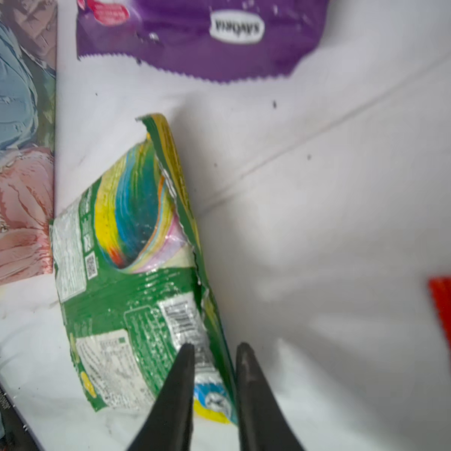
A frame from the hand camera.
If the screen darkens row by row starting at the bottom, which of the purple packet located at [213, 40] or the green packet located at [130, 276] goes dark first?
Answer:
the green packet
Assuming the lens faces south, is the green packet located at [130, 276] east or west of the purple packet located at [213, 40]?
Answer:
east
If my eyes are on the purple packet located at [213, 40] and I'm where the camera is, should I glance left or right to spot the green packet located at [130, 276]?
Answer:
left
